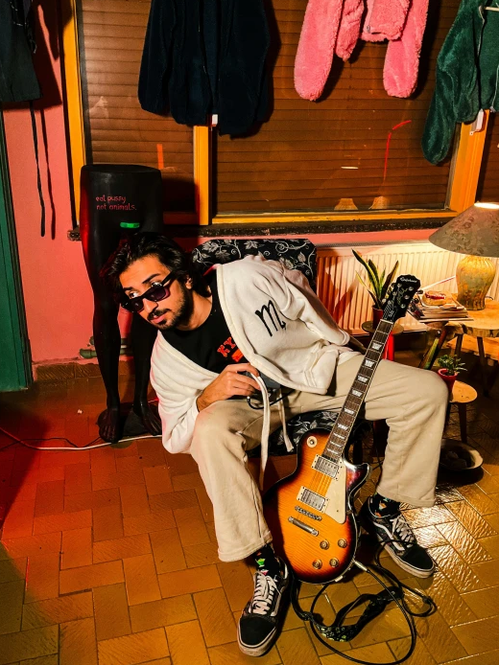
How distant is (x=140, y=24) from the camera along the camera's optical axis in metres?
2.85

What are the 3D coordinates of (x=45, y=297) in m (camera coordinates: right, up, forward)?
(-1.07, 0.18, 3.10)

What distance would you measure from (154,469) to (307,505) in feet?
3.00

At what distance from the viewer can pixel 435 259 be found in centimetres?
355

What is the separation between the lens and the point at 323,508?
1878 mm

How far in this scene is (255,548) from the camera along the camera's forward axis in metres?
1.79

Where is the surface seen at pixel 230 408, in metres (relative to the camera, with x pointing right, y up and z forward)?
(-0.06, -0.25, 1.93)

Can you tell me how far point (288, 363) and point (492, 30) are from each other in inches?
93.5

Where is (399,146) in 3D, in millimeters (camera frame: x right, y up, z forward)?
(880, 1094, 3455)

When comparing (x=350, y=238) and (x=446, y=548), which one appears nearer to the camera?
(x=446, y=548)

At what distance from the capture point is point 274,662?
5.72 feet

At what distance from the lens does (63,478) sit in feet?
8.23

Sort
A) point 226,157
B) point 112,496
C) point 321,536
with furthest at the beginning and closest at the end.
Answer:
1. point 226,157
2. point 112,496
3. point 321,536

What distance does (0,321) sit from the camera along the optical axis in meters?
3.00

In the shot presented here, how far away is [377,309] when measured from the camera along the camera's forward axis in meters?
2.75

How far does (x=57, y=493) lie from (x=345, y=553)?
1226 mm

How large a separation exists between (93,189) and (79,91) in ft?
2.42

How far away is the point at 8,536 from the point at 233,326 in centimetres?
116

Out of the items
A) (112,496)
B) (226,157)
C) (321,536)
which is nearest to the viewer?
(321,536)

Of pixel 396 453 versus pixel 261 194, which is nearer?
pixel 396 453

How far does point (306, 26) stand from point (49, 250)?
68.3 inches

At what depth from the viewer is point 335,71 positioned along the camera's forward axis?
320 centimetres

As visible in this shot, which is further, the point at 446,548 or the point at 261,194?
the point at 261,194
